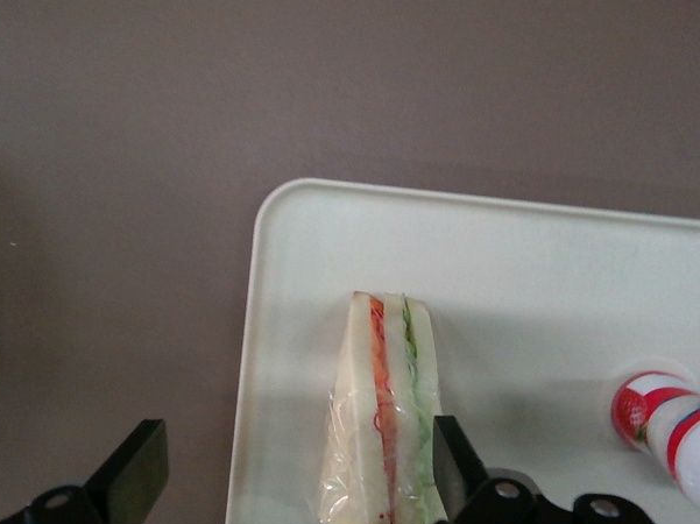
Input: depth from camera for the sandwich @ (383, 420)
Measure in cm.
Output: 22.4 centimetres
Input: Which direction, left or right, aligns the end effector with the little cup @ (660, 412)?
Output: right
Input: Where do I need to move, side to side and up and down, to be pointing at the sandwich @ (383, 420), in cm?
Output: 3.9 centimetres to the right, 3.8 centimetres down
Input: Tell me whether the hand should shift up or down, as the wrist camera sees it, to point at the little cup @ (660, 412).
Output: down
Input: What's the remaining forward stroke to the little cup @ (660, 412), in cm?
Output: 6.9 centimetres
